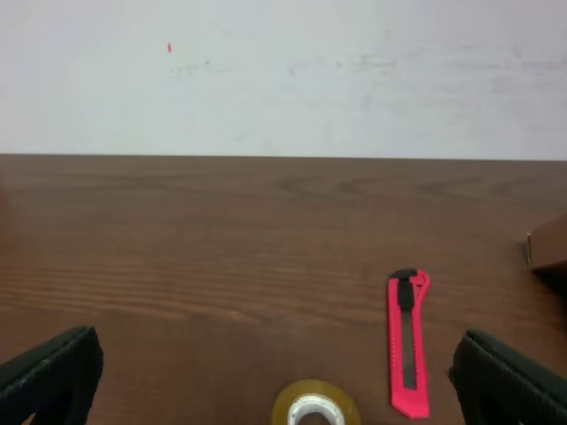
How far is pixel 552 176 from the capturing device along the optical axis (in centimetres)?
54.7

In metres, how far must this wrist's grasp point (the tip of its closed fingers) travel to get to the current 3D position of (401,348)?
0.23

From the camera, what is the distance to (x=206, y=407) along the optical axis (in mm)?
257

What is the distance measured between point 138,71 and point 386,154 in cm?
38.3

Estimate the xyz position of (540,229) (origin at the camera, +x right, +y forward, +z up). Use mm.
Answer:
(240, 361, -16)

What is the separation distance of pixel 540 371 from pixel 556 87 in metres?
0.59

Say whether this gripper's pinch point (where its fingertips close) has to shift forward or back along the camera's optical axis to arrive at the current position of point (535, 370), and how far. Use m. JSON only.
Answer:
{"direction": "back", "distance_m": 0.022}

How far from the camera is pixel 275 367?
284 mm

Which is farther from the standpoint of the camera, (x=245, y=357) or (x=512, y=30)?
(x=512, y=30)

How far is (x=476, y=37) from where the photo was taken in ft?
1.62

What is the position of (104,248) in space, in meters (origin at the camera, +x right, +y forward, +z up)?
(-0.197, 0.415, -0.040)

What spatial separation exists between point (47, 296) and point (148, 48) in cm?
35.0

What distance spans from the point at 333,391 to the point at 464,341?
0.582 feet

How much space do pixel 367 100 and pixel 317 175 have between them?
127 mm

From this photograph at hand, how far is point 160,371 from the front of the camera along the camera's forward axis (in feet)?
0.93

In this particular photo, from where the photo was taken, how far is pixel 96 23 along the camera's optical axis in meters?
0.51

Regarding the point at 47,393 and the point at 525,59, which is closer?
the point at 47,393

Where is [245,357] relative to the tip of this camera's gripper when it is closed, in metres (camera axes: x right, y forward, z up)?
(-0.026, 0.197, -0.077)

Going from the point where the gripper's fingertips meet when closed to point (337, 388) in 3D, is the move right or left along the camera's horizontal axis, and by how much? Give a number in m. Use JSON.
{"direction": "right", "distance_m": 0.038}

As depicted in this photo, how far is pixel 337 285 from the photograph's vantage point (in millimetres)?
361

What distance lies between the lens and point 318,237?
0.43 metres

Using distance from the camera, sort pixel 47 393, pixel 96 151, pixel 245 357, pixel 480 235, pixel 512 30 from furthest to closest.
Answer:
pixel 96 151 > pixel 512 30 > pixel 480 235 > pixel 245 357 > pixel 47 393

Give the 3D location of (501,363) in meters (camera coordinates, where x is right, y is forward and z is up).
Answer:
(0.044, 0.078, -0.031)

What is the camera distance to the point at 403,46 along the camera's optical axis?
0.51 metres

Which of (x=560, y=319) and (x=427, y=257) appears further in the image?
(x=427, y=257)

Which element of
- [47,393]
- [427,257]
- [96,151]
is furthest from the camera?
[96,151]

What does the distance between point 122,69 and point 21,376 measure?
1.817ft
